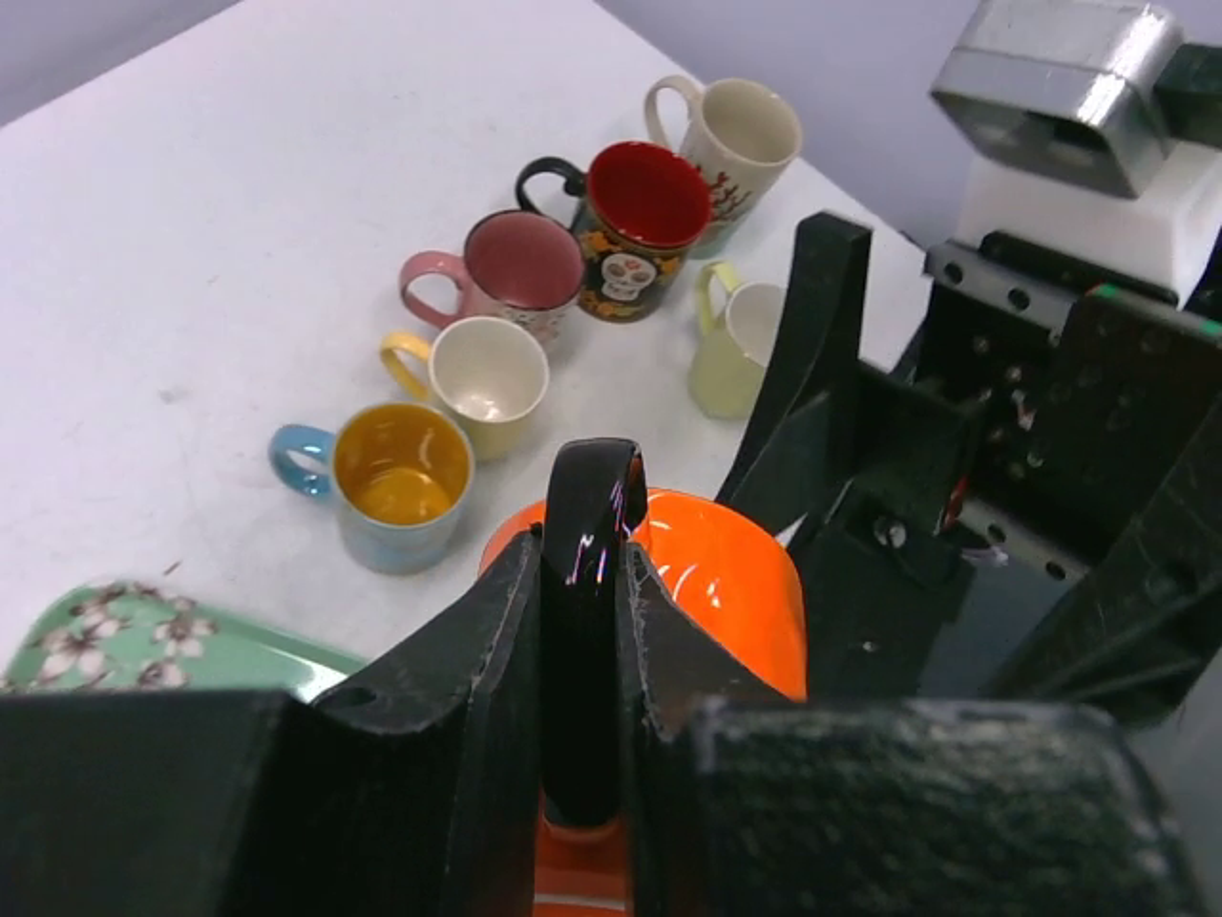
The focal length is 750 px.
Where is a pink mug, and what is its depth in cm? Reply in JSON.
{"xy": [520, 272], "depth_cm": 53.4}
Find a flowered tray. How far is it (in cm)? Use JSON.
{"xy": [121, 635], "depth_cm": 47.1}
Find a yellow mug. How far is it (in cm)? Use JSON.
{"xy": [728, 371], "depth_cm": 58.8}
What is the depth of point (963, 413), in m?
0.220
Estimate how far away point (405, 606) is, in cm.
52.9
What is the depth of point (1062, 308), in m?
0.188
